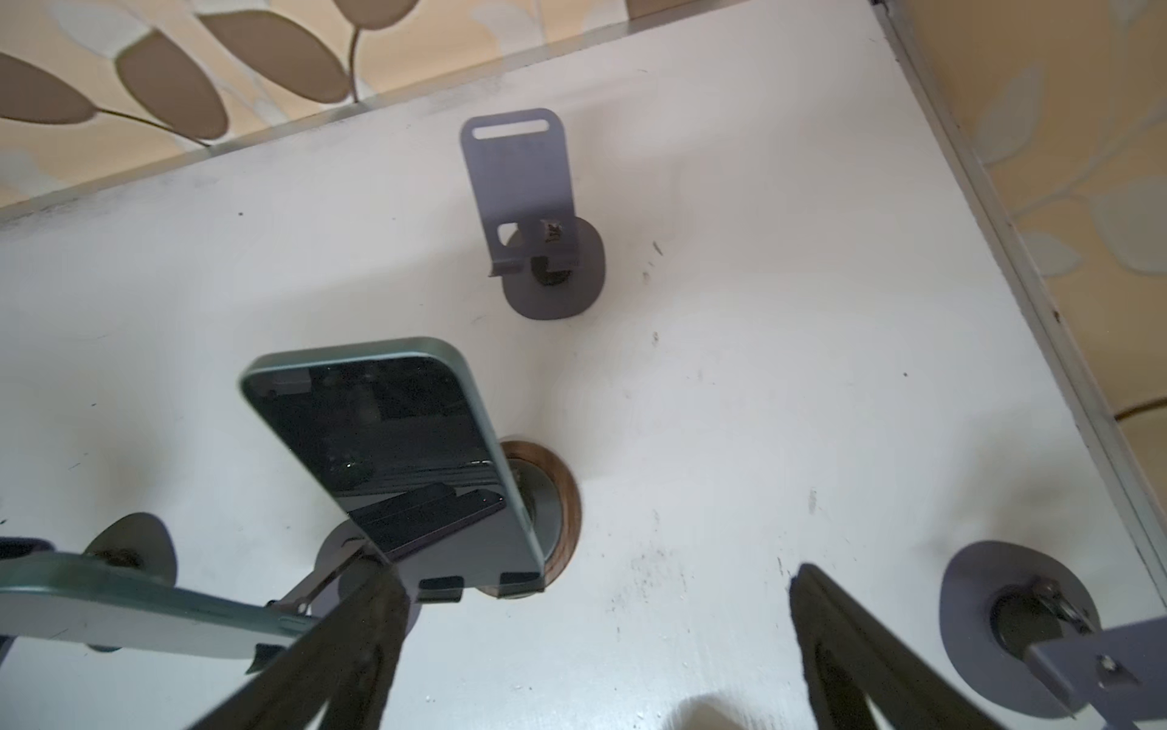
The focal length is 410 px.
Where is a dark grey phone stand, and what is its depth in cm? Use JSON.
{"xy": [549, 262], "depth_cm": 26.1}
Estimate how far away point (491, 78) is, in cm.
36.8
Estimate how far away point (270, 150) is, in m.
0.38
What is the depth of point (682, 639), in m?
0.25
